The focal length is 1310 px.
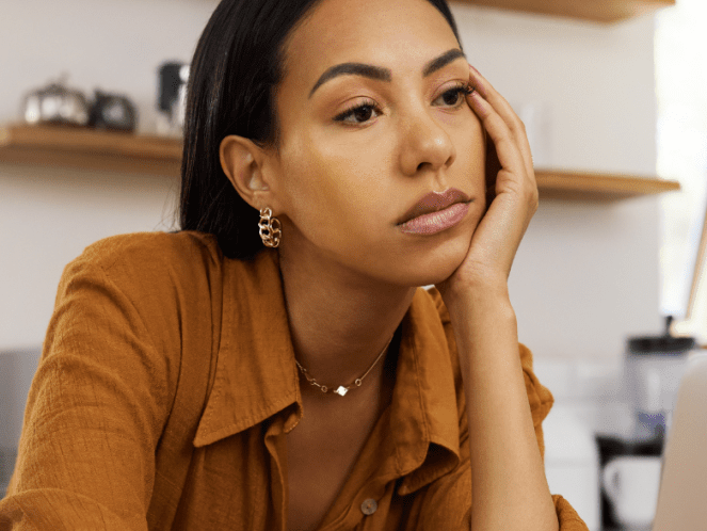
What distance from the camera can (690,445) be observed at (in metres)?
0.57

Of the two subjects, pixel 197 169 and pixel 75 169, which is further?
pixel 75 169

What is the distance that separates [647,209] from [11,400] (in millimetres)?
1767

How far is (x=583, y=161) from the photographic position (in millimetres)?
3327

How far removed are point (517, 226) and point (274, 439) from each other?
32cm

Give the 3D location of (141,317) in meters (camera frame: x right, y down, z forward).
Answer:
(-0.19, 0.05, 1.17)

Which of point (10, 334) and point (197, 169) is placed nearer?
point (197, 169)

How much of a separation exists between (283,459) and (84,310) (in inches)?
9.5

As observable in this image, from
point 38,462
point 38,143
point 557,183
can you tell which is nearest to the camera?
point 38,462

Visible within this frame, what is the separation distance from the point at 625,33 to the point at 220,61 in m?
2.29

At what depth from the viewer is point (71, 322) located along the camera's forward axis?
115cm

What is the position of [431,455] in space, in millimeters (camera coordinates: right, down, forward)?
(76, 187, 1273)

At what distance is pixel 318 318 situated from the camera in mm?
1312

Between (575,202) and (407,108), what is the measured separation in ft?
7.02

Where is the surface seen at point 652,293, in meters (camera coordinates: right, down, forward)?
(0.77, 0.07, 3.38)

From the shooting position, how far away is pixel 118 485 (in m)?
1.04

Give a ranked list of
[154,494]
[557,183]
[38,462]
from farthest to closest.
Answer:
[557,183], [154,494], [38,462]

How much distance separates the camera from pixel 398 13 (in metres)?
1.24

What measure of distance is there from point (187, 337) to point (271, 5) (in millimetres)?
329

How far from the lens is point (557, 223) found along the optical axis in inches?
128

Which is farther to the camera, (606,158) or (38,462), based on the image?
(606,158)

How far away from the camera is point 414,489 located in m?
1.28

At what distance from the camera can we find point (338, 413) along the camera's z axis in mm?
1339
